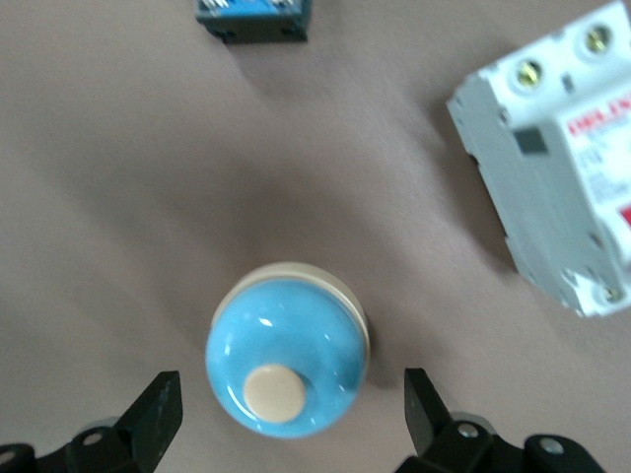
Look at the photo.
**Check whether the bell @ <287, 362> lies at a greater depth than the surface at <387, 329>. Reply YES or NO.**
NO

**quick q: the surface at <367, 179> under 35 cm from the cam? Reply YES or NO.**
YES

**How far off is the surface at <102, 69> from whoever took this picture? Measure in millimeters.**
145 mm

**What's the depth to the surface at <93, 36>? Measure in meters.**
0.143 m

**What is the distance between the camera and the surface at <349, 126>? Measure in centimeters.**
14.3 cm

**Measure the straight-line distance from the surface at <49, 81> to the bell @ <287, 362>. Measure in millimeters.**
141 mm

